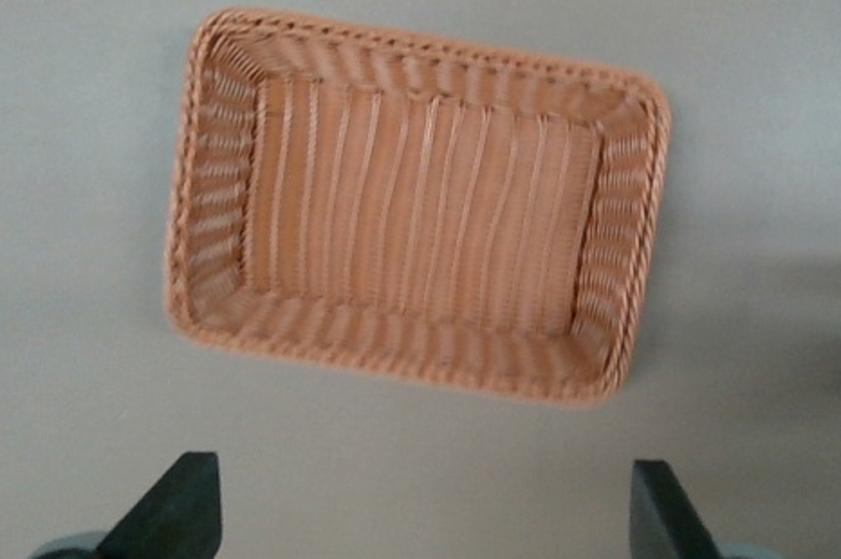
Relative to where the gripper currently aims, the basket seen at (412,208) lies 3.7 centimetres to the left and 4.7 centimetres up.
The axial distance from the jaws to the basket seen at (412,208) is 39.8 centimetres.
